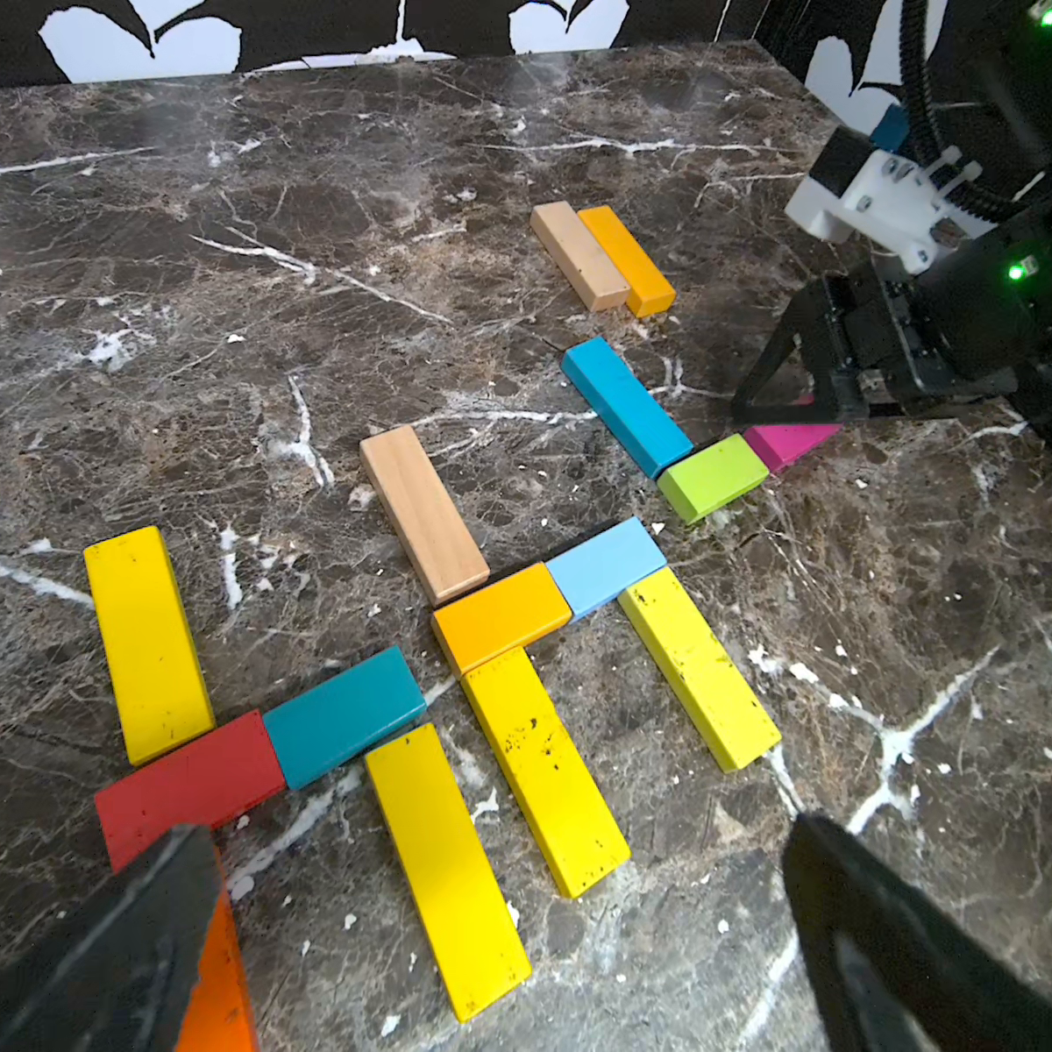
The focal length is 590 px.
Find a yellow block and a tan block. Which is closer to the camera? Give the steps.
Yellow block: pixel (446, 864), depth ≈ 22.1 cm
Tan block: pixel (421, 516), depth ≈ 29.0 cm
Compare the depths: 22.1 < 29.0
Answer: yellow block
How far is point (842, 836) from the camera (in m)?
0.084
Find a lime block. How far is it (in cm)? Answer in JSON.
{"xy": [712, 474], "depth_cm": 33.3}
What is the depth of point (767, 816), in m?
0.265
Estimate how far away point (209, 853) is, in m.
0.095
